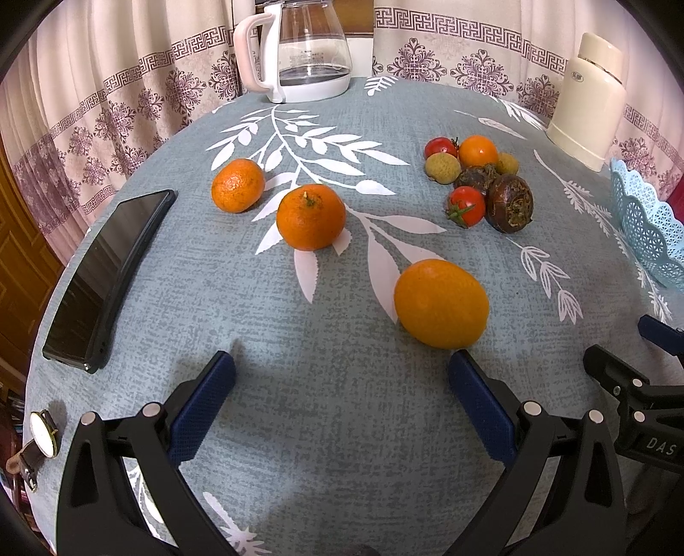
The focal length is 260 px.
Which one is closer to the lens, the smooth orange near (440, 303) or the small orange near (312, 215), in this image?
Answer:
The smooth orange.
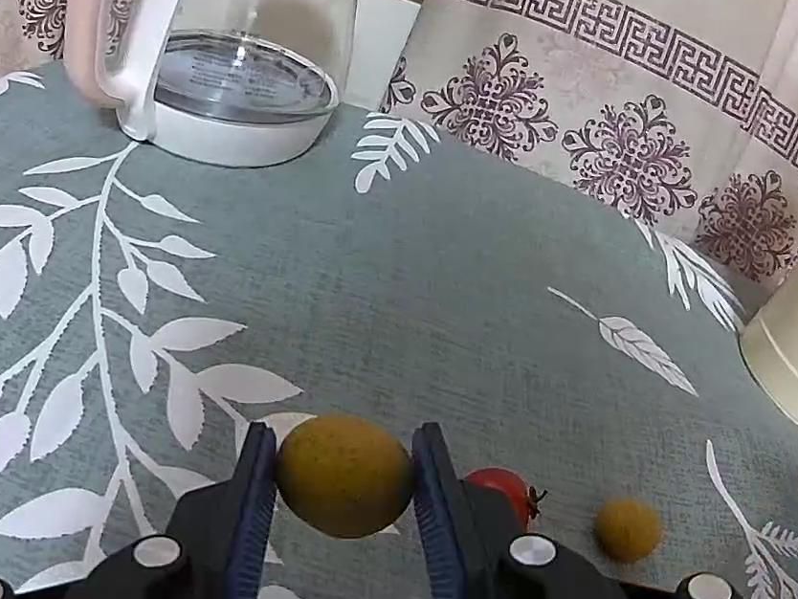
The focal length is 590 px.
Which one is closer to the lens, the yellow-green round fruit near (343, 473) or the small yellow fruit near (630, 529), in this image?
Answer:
The yellow-green round fruit.
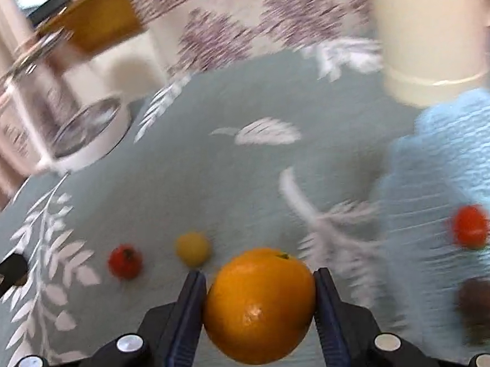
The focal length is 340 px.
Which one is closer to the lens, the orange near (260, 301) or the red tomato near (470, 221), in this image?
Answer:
The orange.
